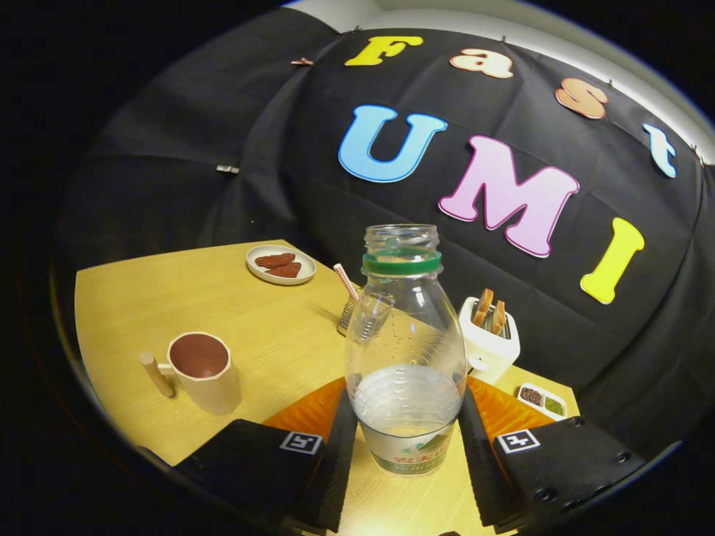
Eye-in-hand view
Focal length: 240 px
What's the range from the camera to pixel x=221, y=177?
(1) 21.1 inches
(2) 35.9 inches
Answer: (2)
How far from the bottle seen at x=406, y=350 is the desk seen at x=254, y=327?
(1) 40.0 inches
(2) 25.5 inches
(3) 62.6 inches
(4) 16.3 inches
Answer: (4)
Distance from camera: which is greater, pixel x=232, y=182 or the desk seen at x=254, y=327?
(1) pixel x=232, y=182
(2) the desk seen at x=254, y=327
Answer: (1)
